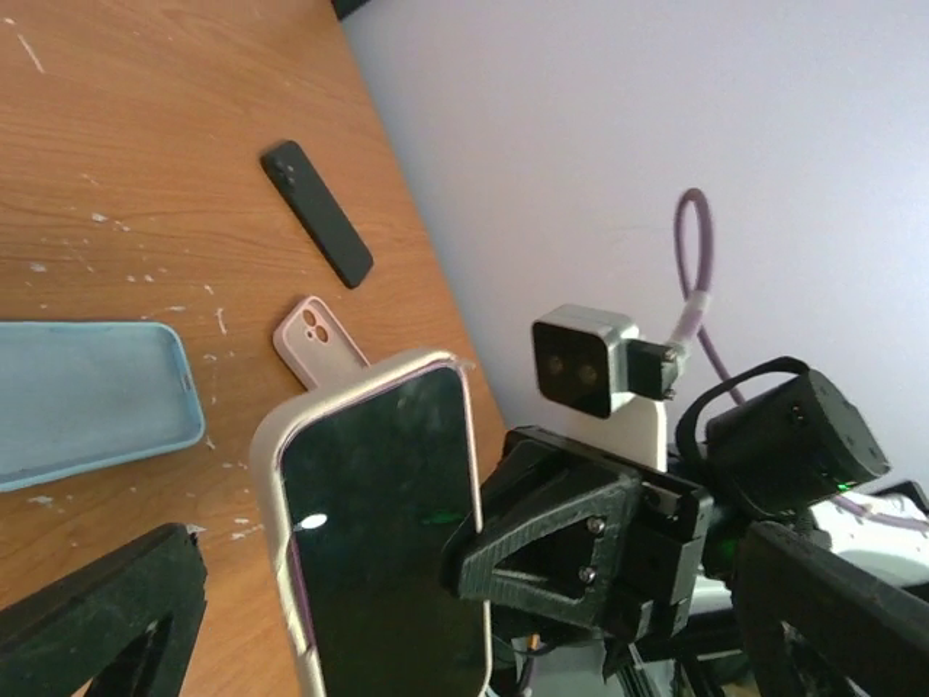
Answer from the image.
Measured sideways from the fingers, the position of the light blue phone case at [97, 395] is 19 cm left.
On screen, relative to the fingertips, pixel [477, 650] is lower.
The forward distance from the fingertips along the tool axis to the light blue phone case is 18 cm.
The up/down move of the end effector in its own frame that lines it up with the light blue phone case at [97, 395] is 7 cm down.
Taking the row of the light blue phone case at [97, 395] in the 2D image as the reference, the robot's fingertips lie below it.
